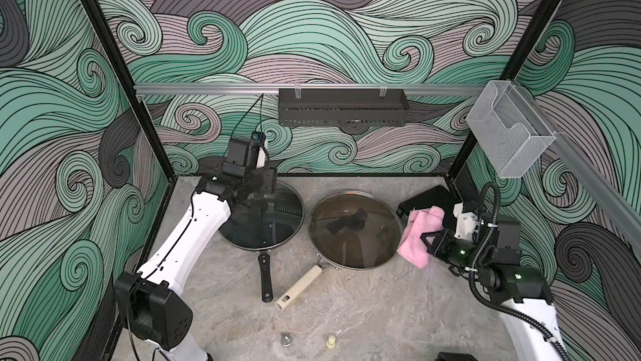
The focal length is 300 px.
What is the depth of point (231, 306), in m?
0.88
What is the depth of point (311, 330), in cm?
84.1
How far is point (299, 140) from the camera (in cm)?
115.3
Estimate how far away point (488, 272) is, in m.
0.50
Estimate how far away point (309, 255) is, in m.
1.00
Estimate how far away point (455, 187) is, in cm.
126.7
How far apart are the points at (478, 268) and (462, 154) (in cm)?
76.9
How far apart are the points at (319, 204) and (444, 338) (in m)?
0.54
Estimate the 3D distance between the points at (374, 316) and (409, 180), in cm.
59.9
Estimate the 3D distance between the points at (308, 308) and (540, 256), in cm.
67.3
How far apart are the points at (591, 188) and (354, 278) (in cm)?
61.4
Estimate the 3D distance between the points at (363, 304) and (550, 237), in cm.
53.8
